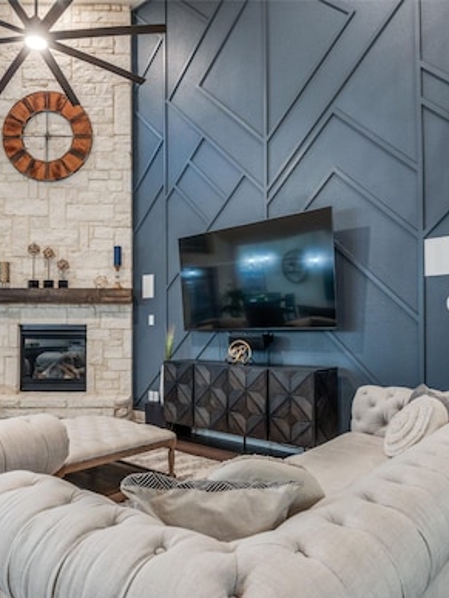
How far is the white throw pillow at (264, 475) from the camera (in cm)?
120.7
